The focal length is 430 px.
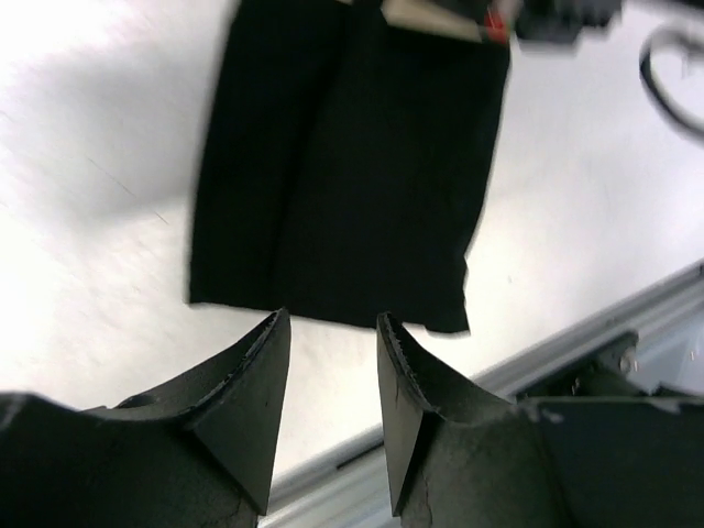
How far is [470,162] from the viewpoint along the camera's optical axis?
0.976ft

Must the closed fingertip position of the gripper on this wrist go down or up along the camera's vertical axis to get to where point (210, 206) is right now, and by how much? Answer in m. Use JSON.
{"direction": "up", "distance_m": 0.051}

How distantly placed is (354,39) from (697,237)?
518 mm

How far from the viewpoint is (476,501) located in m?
0.045

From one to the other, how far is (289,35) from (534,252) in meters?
0.271

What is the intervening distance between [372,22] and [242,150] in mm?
93

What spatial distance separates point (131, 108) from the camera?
0.199 metres

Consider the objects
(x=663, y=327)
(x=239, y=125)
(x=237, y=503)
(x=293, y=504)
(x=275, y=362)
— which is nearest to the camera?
(x=237, y=503)

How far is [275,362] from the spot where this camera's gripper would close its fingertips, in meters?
0.036

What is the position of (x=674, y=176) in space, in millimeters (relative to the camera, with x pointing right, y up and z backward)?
(337, 96, -443)

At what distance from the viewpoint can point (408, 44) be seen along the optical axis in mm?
237

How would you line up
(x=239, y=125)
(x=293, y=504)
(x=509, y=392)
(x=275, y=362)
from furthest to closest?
(x=509, y=392) > (x=293, y=504) > (x=239, y=125) > (x=275, y=362)

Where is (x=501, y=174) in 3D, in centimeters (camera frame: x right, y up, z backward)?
(11.4, 7.1, -32.5)

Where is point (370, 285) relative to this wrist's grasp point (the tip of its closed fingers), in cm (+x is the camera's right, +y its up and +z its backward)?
(1.9, 0.6, -14.4)

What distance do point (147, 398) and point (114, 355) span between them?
0.623 ft

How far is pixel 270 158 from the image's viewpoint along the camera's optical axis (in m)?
0.236

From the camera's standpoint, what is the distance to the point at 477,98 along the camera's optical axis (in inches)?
10.82

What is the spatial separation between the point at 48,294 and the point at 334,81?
7.12 inches

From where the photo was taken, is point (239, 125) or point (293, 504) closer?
point (239, 125)

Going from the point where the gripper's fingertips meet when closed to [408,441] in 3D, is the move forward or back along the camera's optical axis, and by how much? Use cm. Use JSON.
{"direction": "back", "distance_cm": 8.0}

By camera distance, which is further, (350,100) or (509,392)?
(509,392)

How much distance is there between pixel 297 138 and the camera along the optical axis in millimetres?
238

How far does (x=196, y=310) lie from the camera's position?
24.9cm

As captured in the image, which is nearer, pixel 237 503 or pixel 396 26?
pixel 237 503

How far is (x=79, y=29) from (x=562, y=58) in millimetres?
305

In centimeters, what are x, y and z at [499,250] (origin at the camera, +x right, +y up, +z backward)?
(12.4, 1.5, -35.5)

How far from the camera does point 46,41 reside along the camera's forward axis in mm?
177
